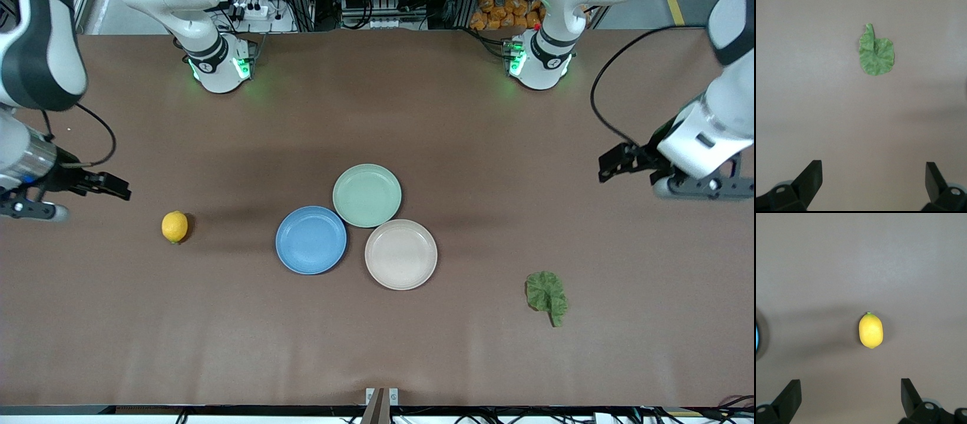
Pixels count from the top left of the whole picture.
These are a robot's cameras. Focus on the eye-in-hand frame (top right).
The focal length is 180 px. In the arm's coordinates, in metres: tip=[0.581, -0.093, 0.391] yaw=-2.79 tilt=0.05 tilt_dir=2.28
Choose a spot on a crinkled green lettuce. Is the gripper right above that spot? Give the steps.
Crinkled green lettuce: pixel (876, 53)
Spot straight below the gripper: (879, 107)
Gap right in the image ≈ -0.007 m
Gap up in the image ≈ 0.162 m
Image right, in the arm's axes = (cos(yaw), sin(yaw)) = (cos(-2.79), sin(-2.79)) = (-0.939, -0.344)
Image up, in the arm's axes = (-sin(yaw), cos(yaw)) = (0.344, -0.939)
Move = gap right * image right + gap up * image up = -0.007 * (-0.939, -0.344) + 0.162 * (0.344, -0.939) = (0.062, -0.150) m
Target = tip + move = (0.581, -0.093) + (0.062, -0.150) = (0.643, -0.243) m
Length of the move = sqrt(0.062^2 + (-0.150)^2) = 0.162 m
Lined up (within 0.02 m)? 0.162 >= 0.02, so no
